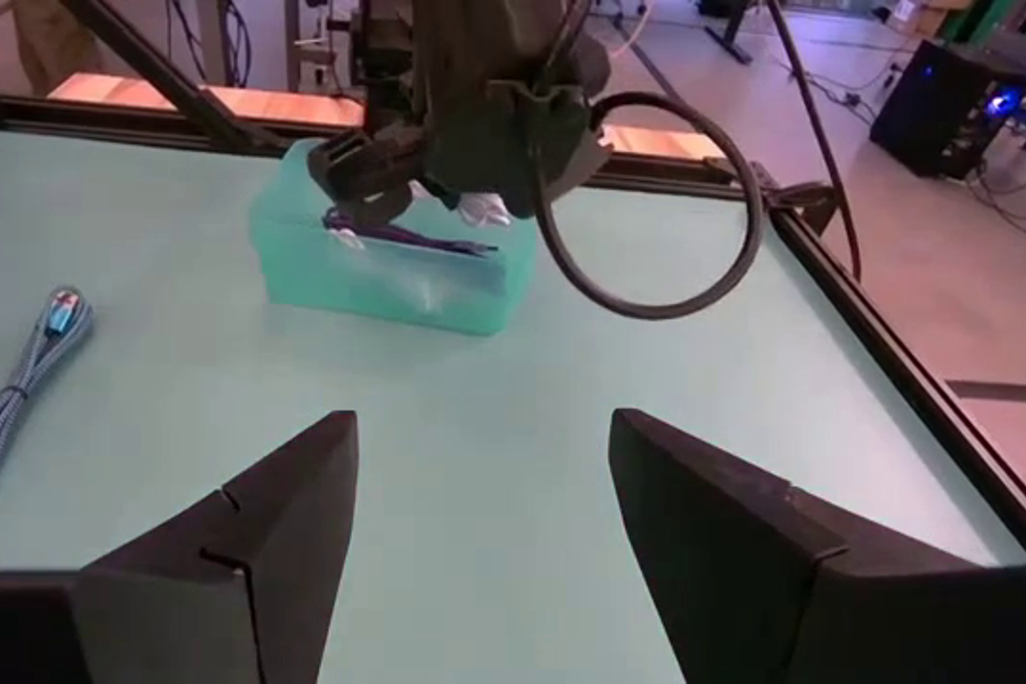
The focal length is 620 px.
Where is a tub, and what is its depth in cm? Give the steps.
Position in the image: (388, 266)
Edge pixels: (251, 204), (515, 306)
Apparent size = sqrt((515 - 251)^2 + (306 - 204)^2) = 283 px
Real size ≈ 17.9 cm
Distance = focal length * real size / apparent size = 620 * 17.9 / 283 = 39.2 cm
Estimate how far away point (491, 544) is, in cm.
30.2
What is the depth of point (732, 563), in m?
0.072
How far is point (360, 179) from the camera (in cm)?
31.1
